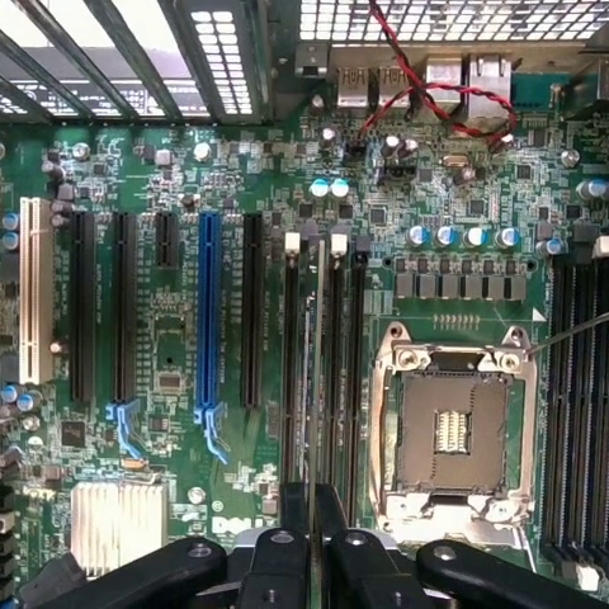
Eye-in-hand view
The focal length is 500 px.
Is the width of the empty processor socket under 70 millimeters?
yep
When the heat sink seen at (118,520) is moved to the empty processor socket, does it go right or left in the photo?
right
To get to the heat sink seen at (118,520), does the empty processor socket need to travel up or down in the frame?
down
